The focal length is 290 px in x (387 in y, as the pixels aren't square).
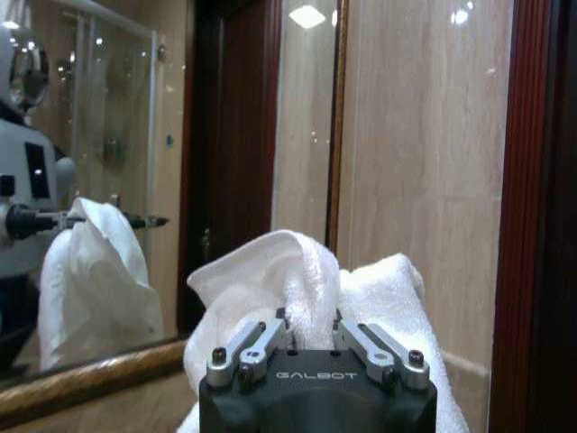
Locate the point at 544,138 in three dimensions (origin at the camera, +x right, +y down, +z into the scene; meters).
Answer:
(0.492, -0.114, 0.571)

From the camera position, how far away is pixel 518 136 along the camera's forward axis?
59.3 centimetres

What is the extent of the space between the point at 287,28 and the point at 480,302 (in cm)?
91.4

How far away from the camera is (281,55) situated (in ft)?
3.64

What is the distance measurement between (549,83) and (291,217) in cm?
71.3

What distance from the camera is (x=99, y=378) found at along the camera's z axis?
41.6 centimetres

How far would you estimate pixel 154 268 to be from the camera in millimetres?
1618

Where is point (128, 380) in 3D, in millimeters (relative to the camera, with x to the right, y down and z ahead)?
(-249, 187, 445)

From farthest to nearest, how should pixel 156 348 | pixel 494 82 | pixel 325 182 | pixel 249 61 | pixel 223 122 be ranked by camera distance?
pixel 223 122
pixel 249 61
pixel 325 182
pixel 494 82
pixel 156 348

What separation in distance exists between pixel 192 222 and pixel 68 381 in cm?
120.6

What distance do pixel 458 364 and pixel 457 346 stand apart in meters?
0.03

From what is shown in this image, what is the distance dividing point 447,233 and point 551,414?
326mm

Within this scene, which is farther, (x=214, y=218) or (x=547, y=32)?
(x=214, y=218)

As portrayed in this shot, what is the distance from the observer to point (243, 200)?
1.19m

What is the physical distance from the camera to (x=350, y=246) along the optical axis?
2.882 feet

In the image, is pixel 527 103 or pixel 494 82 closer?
pixel 527 103

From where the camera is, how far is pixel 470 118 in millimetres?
680

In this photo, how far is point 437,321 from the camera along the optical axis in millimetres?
700

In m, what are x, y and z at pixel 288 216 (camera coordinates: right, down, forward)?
(-0.015, -0.001, 1.049)

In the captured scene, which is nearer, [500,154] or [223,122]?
[500,154]

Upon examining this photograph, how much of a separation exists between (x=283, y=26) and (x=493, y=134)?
77.7cm

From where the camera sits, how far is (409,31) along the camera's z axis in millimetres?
792

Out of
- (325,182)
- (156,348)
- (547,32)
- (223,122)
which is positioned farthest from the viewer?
(223,122)
